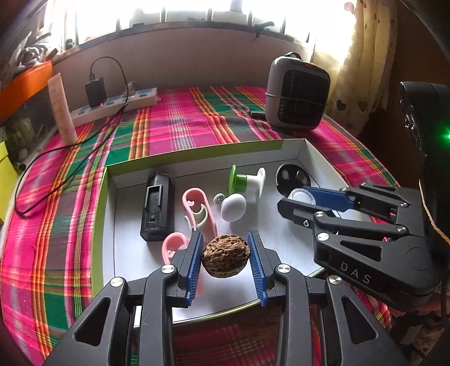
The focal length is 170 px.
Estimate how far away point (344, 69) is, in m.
0.443
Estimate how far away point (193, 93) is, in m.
0.392
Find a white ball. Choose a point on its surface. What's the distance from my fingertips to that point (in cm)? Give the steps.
Where the fingertips would meet: at (224, 236), depth ~ 13.1 cm
White ball: at (233, 205), depth ~ 14.3 cm
Forward = object depth - fingertip depth = 14.3 - 13.1 = 1.2 cm
Right of the fingertips ~ 0.7 cm
Down from the fingertips ~ -2.3 cm
Straight-line distance = sqrt(forward**2 + right**2 + down**2) = sqrt(1.2**2 + 0.7**2 + (-2.3)**2) = 2.7 cm
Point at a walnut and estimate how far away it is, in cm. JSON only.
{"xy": [225, 256], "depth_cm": 9.7}
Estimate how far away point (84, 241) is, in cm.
12.4
